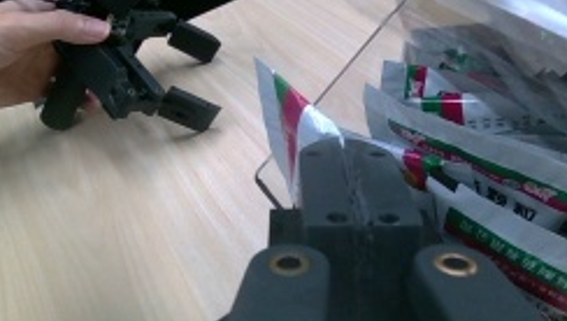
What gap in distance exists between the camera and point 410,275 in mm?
73

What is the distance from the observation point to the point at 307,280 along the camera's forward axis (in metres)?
0.067

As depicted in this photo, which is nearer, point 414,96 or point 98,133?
point 414,96

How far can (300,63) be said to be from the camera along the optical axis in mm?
410

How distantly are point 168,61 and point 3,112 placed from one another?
0.155 meters

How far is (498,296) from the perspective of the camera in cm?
6.3

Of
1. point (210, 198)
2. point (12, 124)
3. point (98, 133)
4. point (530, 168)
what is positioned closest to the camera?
point (530, 168)

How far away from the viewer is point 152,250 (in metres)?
0.302

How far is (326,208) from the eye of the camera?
83 millimetres

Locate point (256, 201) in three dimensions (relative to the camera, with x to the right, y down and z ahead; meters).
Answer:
(-0.016, 0.025, 0.311)

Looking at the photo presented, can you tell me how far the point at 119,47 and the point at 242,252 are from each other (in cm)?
17.1

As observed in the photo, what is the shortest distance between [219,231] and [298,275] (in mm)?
238

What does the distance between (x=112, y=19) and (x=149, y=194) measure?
0.123m

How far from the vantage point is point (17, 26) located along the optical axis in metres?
0.317

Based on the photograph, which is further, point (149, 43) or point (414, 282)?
point (149, 43)

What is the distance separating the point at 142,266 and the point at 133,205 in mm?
52

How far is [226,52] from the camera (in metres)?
0.446

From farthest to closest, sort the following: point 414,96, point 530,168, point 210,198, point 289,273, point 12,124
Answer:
point 12,124, point 210,198, point 414,96, point 530,168, point 289,273

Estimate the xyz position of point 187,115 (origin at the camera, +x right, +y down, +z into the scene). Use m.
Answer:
(-0.068, -0.032, 0.357)

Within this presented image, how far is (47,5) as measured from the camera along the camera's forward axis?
0.342 m

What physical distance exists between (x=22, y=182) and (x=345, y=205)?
35.6cm

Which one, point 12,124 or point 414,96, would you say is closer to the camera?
point 414,96

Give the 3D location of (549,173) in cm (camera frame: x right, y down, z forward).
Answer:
(7.5, 0.4, 13.9)
